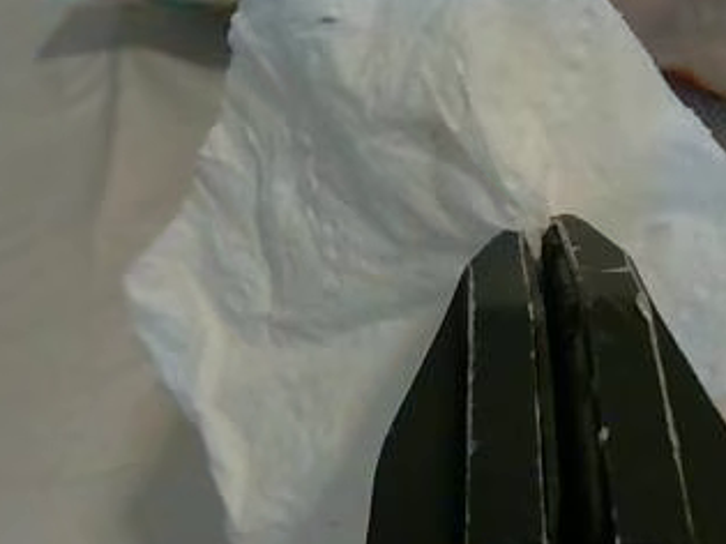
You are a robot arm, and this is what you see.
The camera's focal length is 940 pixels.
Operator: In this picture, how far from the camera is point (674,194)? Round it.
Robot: 12 centimeters.
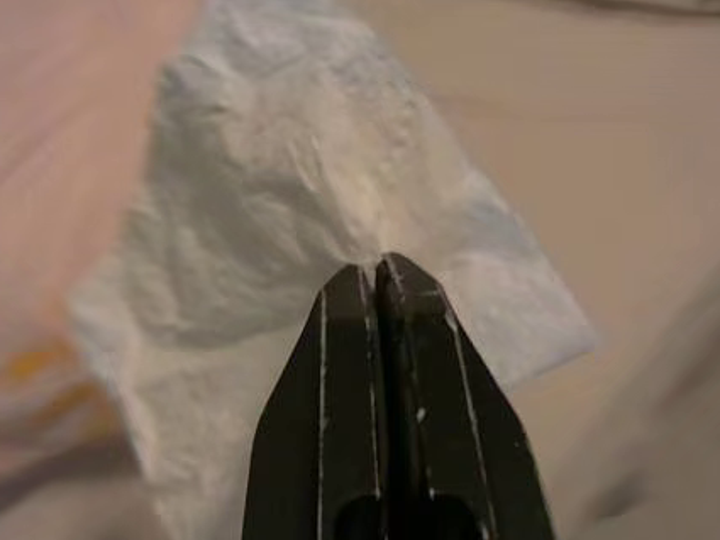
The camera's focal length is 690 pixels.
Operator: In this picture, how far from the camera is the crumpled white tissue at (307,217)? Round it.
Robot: 12 centimeters.
